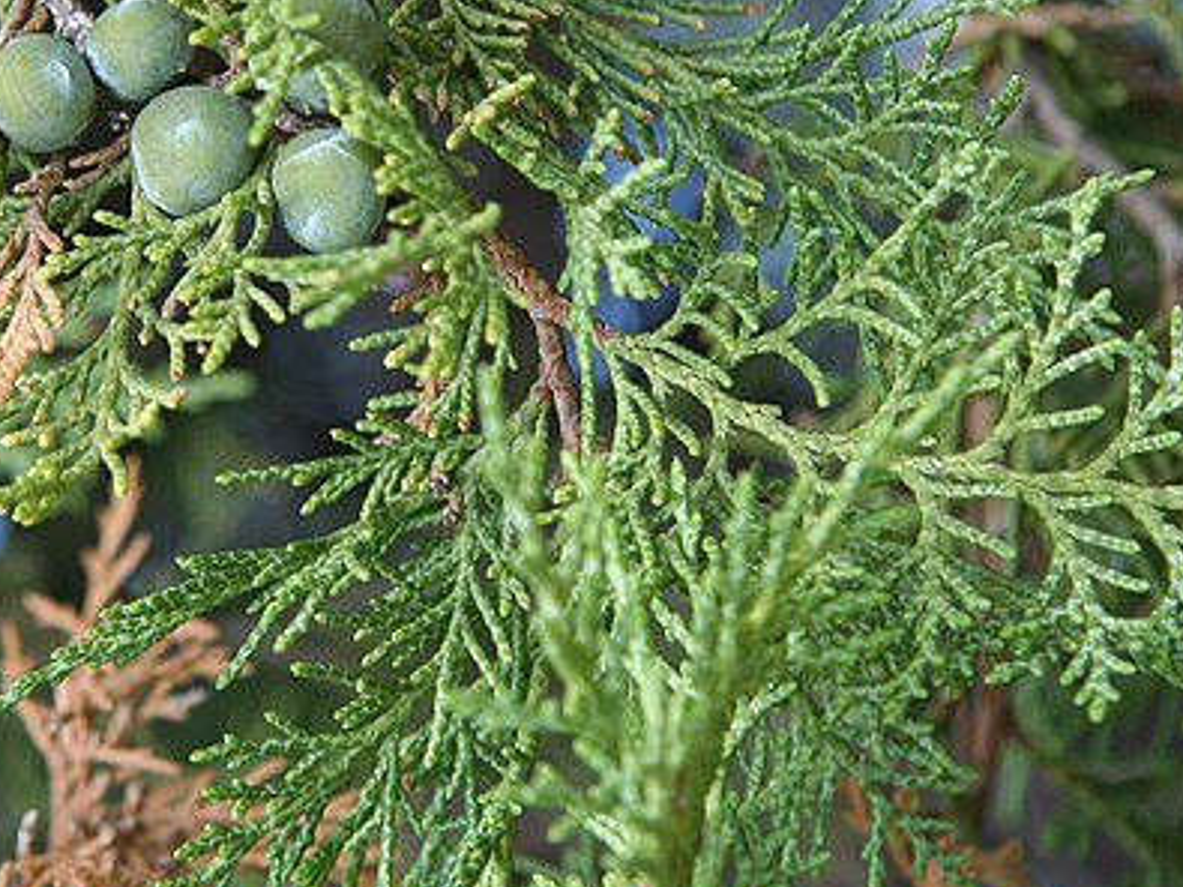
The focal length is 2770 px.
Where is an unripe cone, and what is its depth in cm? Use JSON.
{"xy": [190, 148], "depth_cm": 21.5}
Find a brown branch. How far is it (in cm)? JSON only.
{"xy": [546, 334], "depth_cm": 22.7}
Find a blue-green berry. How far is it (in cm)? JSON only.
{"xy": [336, 34], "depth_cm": 22.0}
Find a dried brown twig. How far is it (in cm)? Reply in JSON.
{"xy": [127, 825], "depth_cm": 28.1}
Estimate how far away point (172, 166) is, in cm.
21.6
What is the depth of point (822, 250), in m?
0.24
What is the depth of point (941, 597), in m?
0.22
